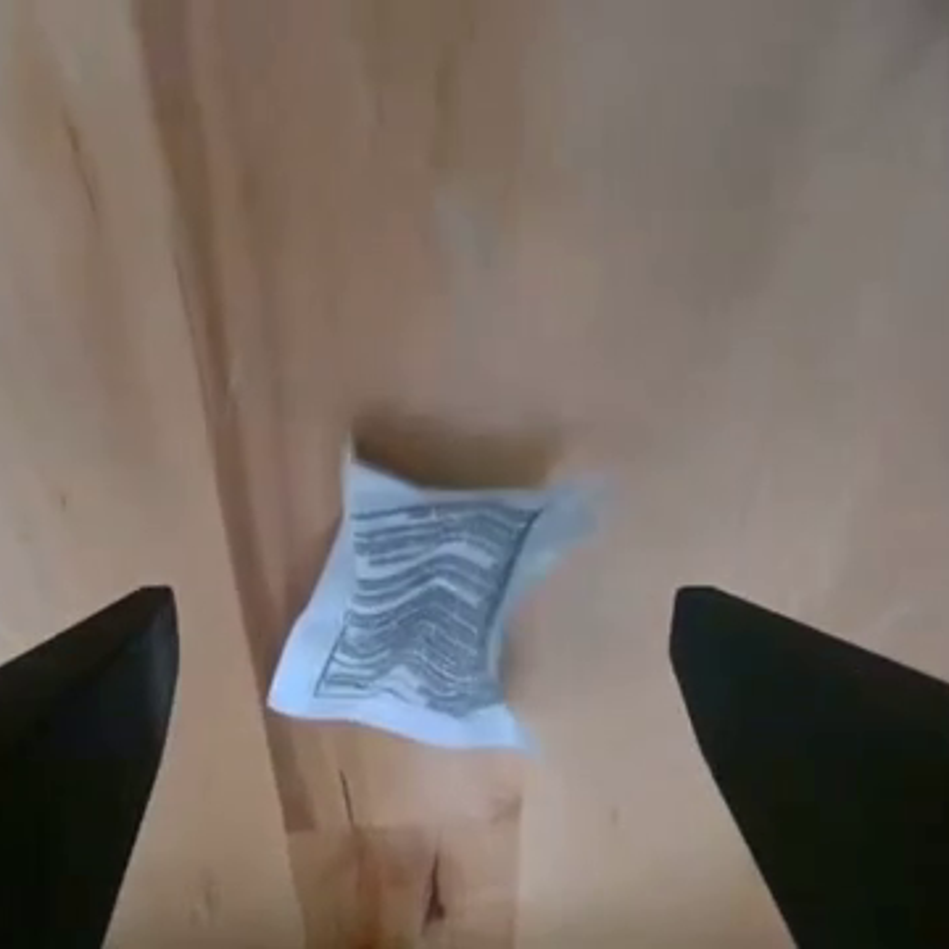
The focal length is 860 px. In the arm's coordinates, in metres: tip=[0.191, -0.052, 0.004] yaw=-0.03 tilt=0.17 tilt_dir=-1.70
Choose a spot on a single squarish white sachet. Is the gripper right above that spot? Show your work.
Single squarish white sachet: pixel (415, 604)
Where the gripper would land: (429, 556)
Error right in the image ≈ -0.002 m
Error up in the image ≈ -0.009 m
Image right, in the arm's axes = (cos(yaw), sin(yaw)) = (cos(-0.03), sin(-0.03)) = (1.000, -0.030)
Image up, in the arm's axes = (-sin(yaw), cos(yaw)) = (0.030, 1.000)
Move = error right × image right + error up × image up = -0.002 × (1.000, -0.030) + (-0.009) × (0.030, 1.000) = (-0.002, -0.009) m
Target = tip + move = (0.191, -0.052) + (-0.002, -0.009) = (0.189, -0.061) m
Length of the move = √((-0.002)² + (-0.009)²) = 0.009 m
Lined up (within 0.02 m)? 0.009 < 0.02, so yes
